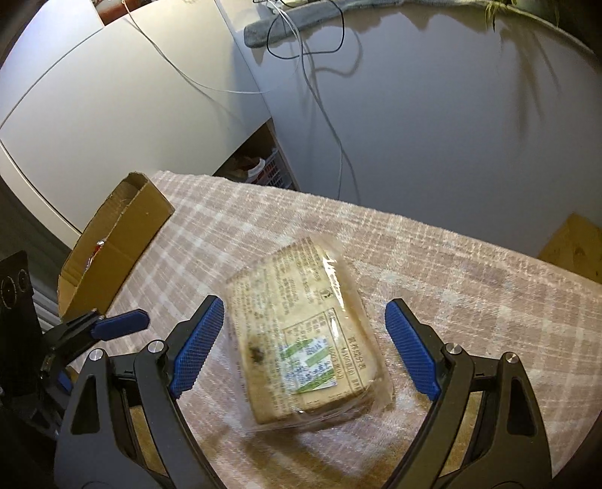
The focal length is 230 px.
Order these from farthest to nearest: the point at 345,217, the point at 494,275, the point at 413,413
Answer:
the point at 345,217 → the point at 494,275 → the point at 413,413

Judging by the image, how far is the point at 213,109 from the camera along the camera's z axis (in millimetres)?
509

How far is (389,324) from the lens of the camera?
107mm

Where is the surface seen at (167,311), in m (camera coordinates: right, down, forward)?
(-0.140, 0.076, 0.203)

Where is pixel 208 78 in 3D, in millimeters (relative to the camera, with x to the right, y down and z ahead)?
(-241, -409, 456)

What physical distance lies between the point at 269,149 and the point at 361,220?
0.674 meters

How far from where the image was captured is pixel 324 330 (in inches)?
4.39

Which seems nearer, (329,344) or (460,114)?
(329,344)

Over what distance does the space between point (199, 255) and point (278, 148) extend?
0.653 meters

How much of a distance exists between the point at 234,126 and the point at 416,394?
2.249ft

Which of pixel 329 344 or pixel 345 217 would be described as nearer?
pixel 329 344

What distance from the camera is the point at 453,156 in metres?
0.448

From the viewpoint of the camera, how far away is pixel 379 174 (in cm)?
64.8

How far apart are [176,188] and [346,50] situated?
45.2 centimetres

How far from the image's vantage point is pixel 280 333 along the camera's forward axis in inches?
4.84

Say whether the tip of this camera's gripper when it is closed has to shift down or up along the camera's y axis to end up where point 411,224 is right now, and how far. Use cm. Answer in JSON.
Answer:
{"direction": "up", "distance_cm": 4.7}

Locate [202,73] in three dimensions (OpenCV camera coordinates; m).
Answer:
(-0.251, -0.414, 0.436)

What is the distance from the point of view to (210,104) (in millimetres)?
496

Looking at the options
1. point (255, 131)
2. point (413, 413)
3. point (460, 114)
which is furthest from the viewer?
point (255, 131)

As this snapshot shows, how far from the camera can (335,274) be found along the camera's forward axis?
5.09 inches

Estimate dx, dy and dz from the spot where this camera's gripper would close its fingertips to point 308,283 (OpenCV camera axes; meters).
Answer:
(0.003, -0.011, 0.001)

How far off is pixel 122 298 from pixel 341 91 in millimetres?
611

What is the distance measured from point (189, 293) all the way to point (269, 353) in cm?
12.8

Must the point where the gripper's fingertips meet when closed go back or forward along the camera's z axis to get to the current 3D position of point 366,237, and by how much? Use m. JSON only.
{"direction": "forward", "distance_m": 0.052}

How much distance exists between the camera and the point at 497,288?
0.120m

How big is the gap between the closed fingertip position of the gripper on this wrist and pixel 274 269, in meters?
0.031
